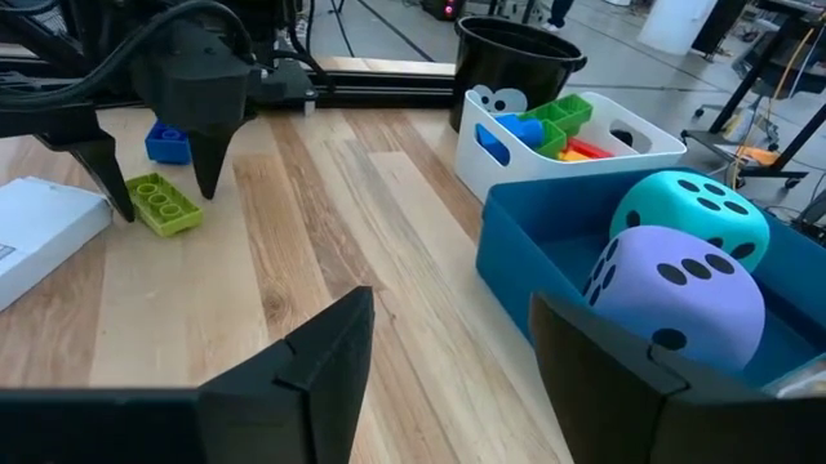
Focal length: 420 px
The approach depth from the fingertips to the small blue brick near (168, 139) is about 25.8 cm.
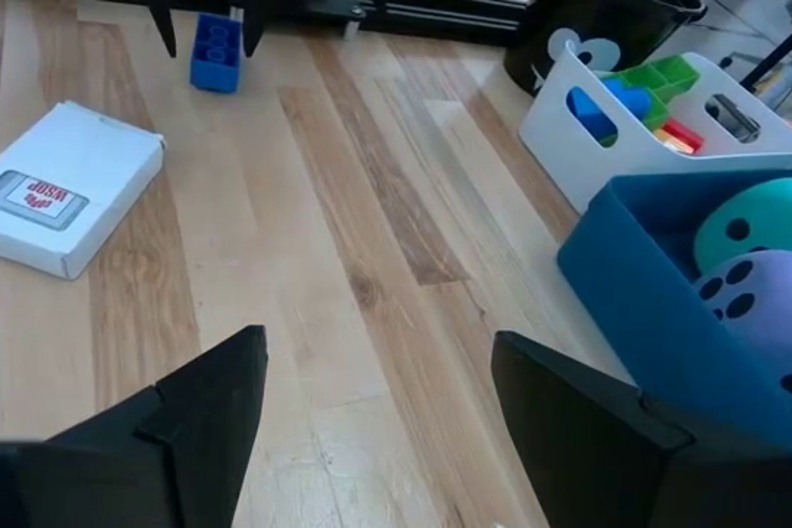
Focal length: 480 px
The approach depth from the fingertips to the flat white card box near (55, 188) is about 13.6 cm.
